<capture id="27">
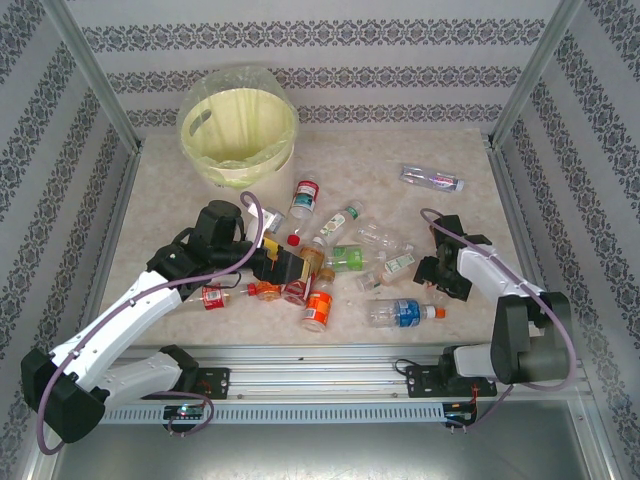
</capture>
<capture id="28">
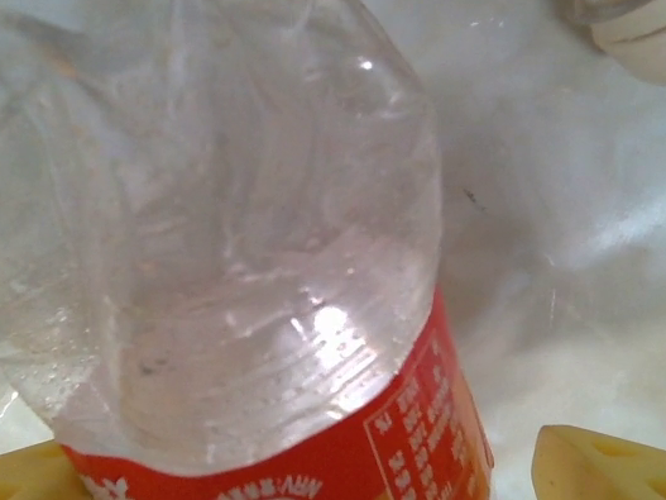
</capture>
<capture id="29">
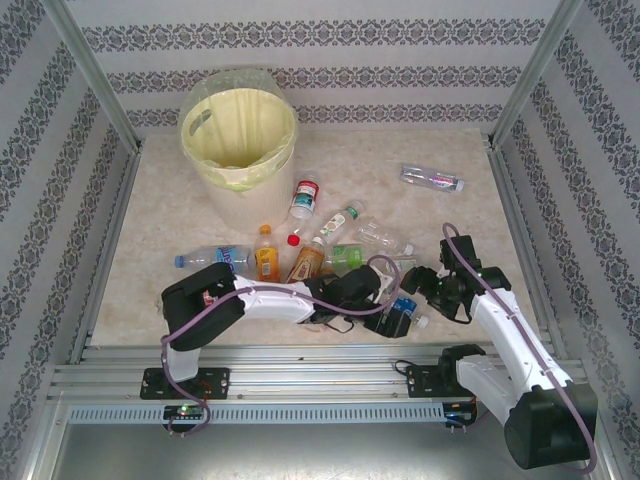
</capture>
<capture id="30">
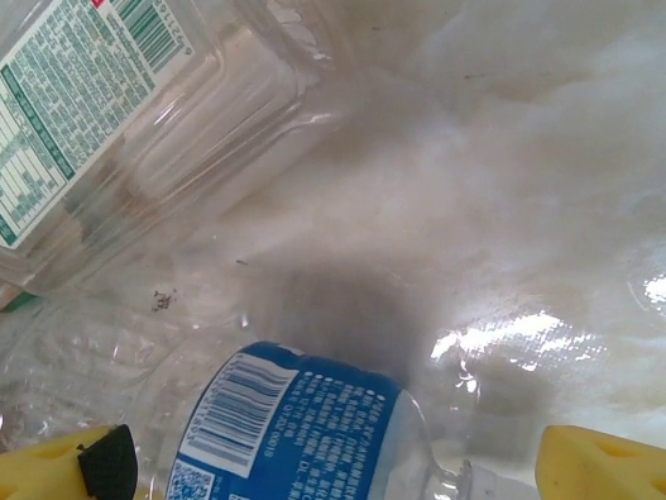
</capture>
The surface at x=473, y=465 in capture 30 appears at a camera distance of 15.2cm.
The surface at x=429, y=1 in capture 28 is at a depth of 9.2cm.
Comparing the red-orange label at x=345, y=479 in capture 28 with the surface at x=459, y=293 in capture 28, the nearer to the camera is the red-orange label at x=345, y=479 in capture 28.
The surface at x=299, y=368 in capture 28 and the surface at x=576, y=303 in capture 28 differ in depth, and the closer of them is the surface at x=299, y=368 in capture 28.
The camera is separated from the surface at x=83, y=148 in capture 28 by 9.2cm.
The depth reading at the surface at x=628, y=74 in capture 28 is 9.6cm.
